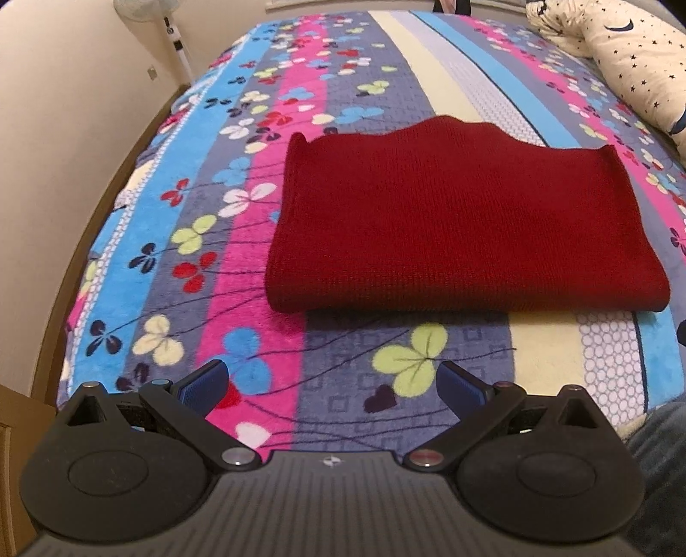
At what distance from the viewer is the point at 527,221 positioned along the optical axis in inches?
11.85

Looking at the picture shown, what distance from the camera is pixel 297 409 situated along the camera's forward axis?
0.28 m

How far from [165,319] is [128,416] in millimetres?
286

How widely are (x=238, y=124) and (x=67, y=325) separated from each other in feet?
1.57

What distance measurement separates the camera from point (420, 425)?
0.26 meters

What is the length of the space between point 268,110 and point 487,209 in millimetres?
481

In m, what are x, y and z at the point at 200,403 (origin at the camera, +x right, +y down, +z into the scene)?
(-0.051, 0.045, 0.109)

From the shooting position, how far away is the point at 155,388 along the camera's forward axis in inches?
3.38

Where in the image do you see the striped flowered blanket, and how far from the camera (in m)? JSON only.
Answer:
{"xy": [343, 107], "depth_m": 0.543}

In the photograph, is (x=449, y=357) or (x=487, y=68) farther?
(x=487, y=68)

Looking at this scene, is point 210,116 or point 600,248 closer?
point 600,248

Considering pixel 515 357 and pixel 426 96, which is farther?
pixel 426 96

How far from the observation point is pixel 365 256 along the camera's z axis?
0.965 feet

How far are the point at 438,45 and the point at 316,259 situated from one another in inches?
36.53

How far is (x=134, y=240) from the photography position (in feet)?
1.34

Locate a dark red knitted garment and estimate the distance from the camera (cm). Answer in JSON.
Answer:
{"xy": [463, 223], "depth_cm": 30.8}

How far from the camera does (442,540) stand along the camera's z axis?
3.7cm

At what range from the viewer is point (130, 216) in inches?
17.37

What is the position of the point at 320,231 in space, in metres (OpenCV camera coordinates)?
(-0.014, -0.056, 0.319)
